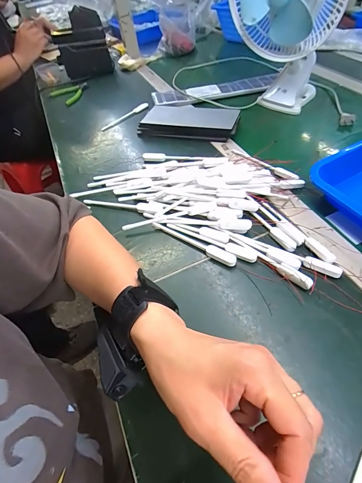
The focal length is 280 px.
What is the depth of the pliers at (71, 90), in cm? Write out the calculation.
Opposite edges: (48, 97), (87, 86)
Actual size across the view ~ 11.5 cm
Apparent size = sqrt((87 - 48)**2 + (97 - 86)**2) = 41 px
Depth = focal length * actual size / apparent size = 280 * 11.5 / 41 = 78.5 cm
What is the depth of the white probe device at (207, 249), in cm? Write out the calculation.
Opposite edges: (155, 223), (236, 264)
Actual size across the view ~ 12.9 cm
Apparent size = sqrt((236 - 155)**2 + (264 - 223)**2) = 91 px
Depth = focal length * actual size / apparent size = 280 * 12.9 / 91 = 39.7 cm
